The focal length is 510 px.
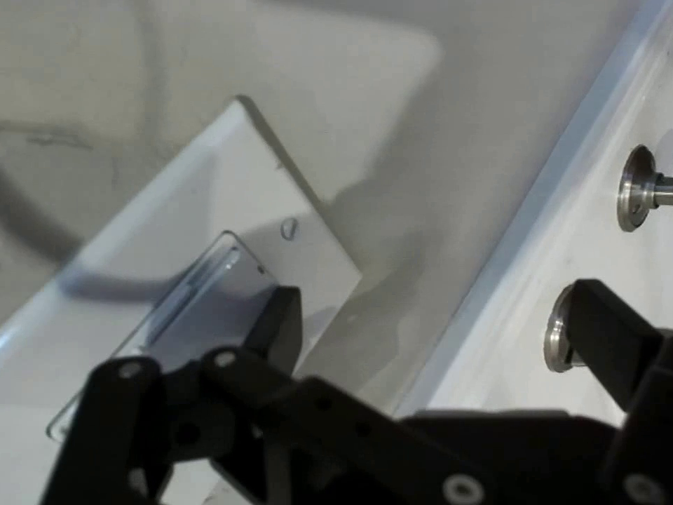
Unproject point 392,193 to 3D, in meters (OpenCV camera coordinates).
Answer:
(0.022, -0.023, 0.199)

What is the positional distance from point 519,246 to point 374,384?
107 millimetres

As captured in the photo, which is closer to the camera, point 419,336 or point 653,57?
point 419,336

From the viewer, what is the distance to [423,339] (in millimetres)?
228

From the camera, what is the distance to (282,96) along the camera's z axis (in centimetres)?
15.7

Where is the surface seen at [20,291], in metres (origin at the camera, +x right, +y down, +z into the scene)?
(-0.071, 0.009, 0.117)

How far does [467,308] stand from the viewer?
0.796 feet

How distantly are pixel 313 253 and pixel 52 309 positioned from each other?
77 mm

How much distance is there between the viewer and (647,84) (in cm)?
35.2

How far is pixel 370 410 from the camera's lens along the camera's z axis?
89mm

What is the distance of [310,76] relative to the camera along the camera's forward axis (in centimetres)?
16.3

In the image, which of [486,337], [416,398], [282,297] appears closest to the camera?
[282,297]

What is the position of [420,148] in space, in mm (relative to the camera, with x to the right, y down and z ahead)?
(34, -42, 206)

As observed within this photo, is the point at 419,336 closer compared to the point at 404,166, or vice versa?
the point at 404,166

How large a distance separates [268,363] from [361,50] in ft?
0.380

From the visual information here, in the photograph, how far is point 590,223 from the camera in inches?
14.16

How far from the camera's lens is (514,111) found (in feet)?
0.826

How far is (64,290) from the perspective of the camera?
4.72 inches

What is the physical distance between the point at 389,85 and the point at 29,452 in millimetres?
156

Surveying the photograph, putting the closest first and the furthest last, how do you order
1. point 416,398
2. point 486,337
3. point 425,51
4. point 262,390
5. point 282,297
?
1. point 262,390
2. point 282,297
3. point 425,51
4. point 416,398
5. point 486,337

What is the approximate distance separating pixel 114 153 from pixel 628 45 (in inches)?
12.82

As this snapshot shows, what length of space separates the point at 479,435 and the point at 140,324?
0.086 m

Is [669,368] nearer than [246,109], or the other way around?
[669,368]
